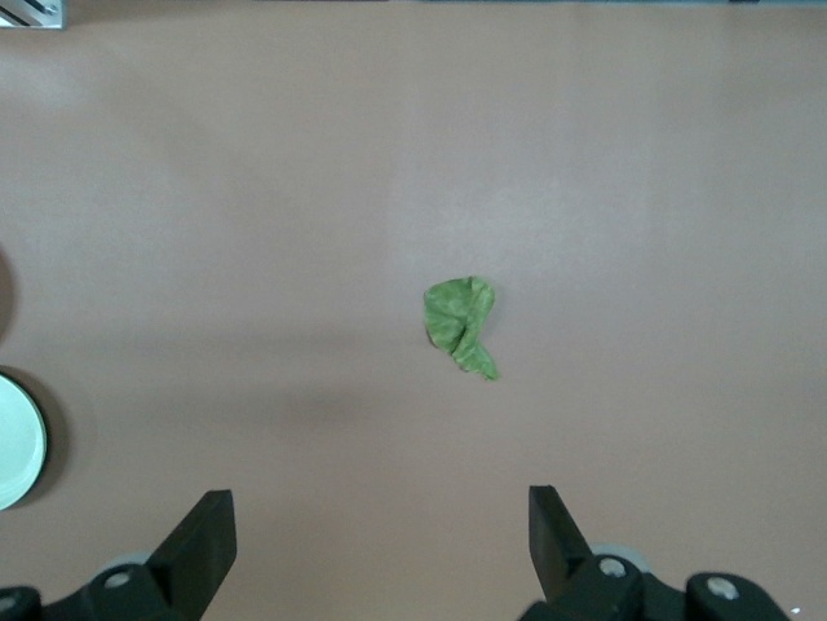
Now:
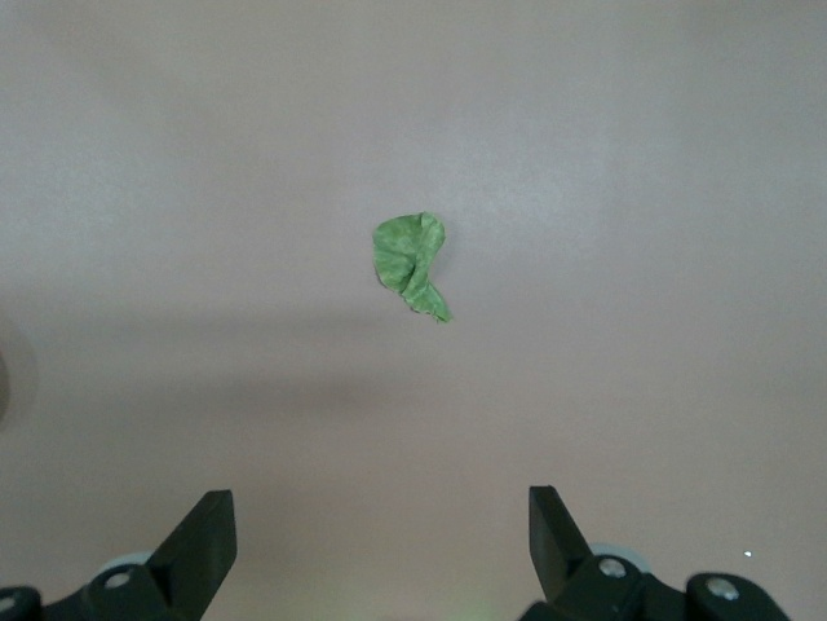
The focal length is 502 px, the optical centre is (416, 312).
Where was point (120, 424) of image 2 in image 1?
[175, 482]
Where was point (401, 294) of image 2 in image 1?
[451, 354]
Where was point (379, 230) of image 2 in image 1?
[430, 293]
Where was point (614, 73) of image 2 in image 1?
[651, 146]
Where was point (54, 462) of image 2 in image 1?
[109, 519]
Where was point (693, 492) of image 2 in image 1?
[737, 545]
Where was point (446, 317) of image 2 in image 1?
[494, 376]
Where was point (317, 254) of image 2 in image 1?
[370, 316]
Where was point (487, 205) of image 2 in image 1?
[533, 268]
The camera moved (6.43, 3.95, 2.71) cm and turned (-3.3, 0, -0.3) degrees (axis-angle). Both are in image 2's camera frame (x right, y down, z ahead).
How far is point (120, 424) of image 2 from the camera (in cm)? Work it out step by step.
In image 1: (175, 482)
Lens distortion: small
Corrected for the turn = (175, 482) rotated by (3.3, 0, 0.3) degrees = (178, 449)
Shift in x = 178 - 120 = 58 px
Pixels from centre = 178 - 416 = -238 px
Depth = (focal length × move right - pixels from centre × move ahead) / shift = (502 × 6.43 - (-238) × 2.71) / 58 = (3227.86 - (-644.98)) / 58 = 3872.84 / 58 = 66.8 cm
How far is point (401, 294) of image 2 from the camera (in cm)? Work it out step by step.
In image 1: (451, 354)
Lens distortion: small
Corrected for the turn = (451, 354) rotated by (3.3, 0, 0.3) degrees = (451, 325)
Shift in x = 451 - 401 = 50 px
Pixels from centre = 451 - 416 = 35 px
Depth = (focal length × move right - pixels from centre × move ahead) / shift = (502 × 6.43 - 35 × 2.71) / 50 = (3227.86 - 94.85) / 50 = 3133.01 / 50 = 62.7 cm
